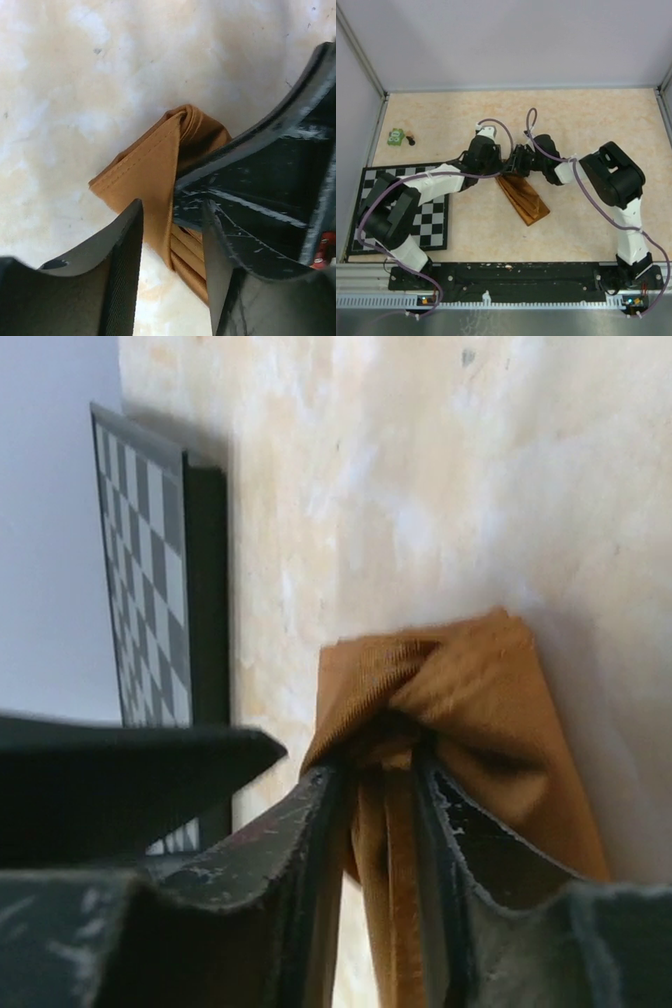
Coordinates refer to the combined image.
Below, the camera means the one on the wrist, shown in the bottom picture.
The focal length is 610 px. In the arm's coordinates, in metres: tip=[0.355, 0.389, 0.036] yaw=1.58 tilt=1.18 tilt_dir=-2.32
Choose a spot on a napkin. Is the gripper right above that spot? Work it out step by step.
Napkin: pixel (458, 684)
Going straight down, the gripper lands at: (379, 759)
Error right in the image ≈ 0.036 m
Error up in the image ≈ 0.025 m
Image right, in the arm's axes = (cos(yaw), sin(yaw)) = (cos(1.58), sin(1.58)) = (-0.009, 1.000)
Image up, in the arm's axes = (-sin(yaw), cos(yaw)) = (-1.000, -0.009)
Move = error right × image right + error up × image up = 0.036 × (-0.009, 1.000) + 0.025 × (-1.000, -0.009) = (-0.025, 0.036) m
Target = tip + move = (0.355, 0.389) + (-0.025, 0.036) = (0.330, 0.425) m
Length of the move = √((-0.025)² + 0.036²) = 0.044 m
Lined up (within 0.02 m)? 0.044 ≥ 0.02, so no
